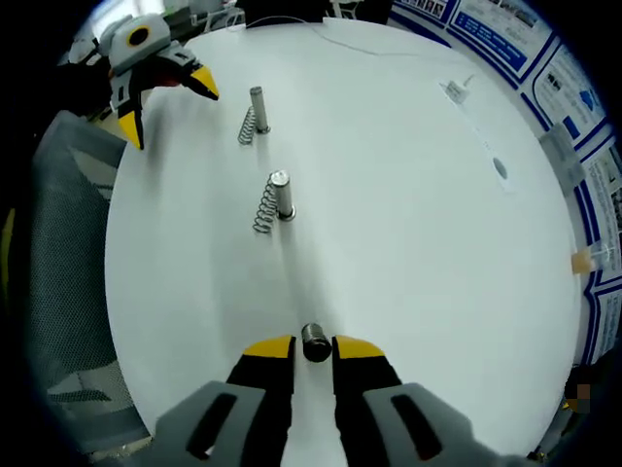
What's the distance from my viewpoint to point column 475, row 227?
I'd say 0.189 metres.
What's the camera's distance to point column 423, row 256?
Roughly 0.174 metres from the viewpoint.
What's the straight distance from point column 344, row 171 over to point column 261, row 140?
About 0.094 metres, straight-line.
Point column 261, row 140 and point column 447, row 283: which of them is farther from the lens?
Point column 261, row 140, I'd say.
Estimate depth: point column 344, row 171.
Its depth is about 0.190 metres.
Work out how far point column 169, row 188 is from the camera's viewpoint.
Estimated at 0.175 metres.
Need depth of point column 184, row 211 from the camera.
0.170 metres, roughly.
